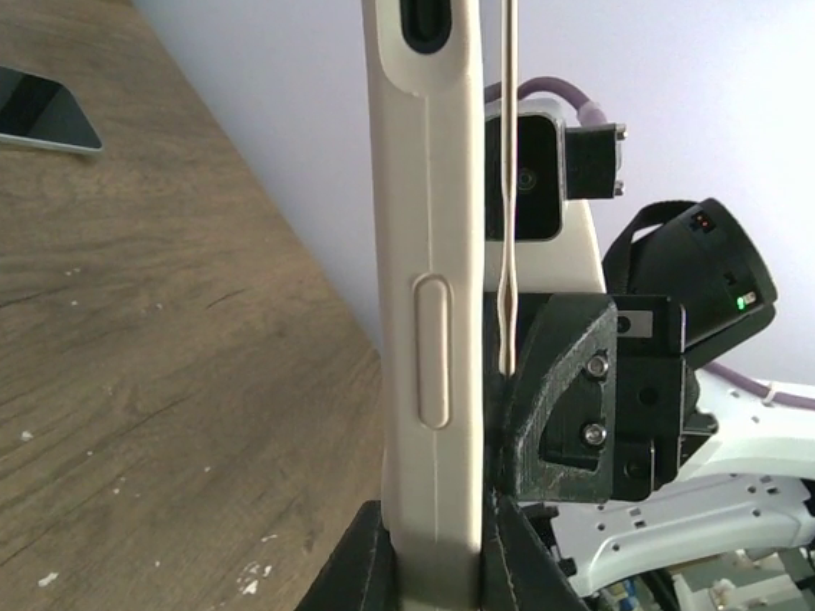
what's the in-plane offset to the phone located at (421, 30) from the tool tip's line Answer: left by 2mm, up by 75mm
